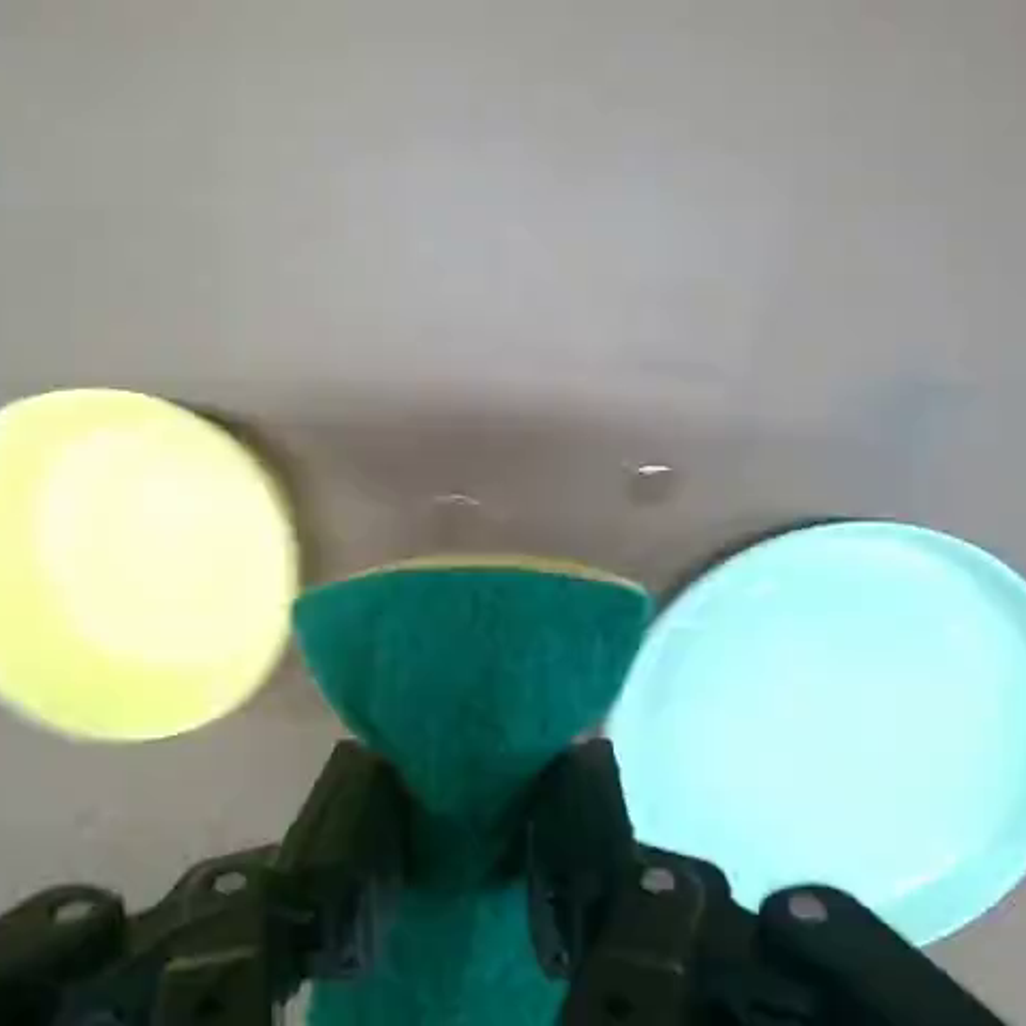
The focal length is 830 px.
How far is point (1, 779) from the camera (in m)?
0.33
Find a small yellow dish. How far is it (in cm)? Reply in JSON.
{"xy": [107, 543], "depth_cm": 30.3}
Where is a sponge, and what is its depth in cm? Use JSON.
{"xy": [469, 667], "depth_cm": 12.8}
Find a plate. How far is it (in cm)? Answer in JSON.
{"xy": [849, 710], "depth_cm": 32.6}
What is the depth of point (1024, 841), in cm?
32.4
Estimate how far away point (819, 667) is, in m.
0.32
